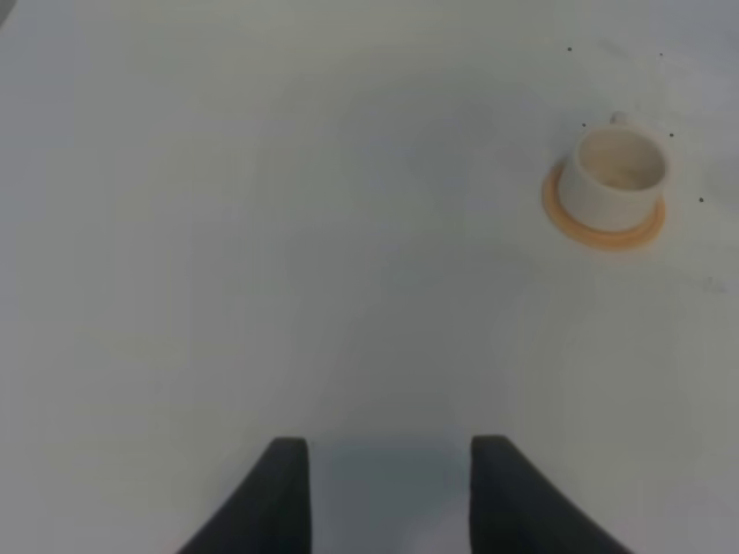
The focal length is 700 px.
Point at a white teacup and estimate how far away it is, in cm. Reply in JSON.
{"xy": [614, 178], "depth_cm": 41.3}
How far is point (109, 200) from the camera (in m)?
0.423
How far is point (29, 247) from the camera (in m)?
0.404
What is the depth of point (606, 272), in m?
0.400
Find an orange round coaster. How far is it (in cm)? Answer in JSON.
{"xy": [629, 239], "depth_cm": 40.9}
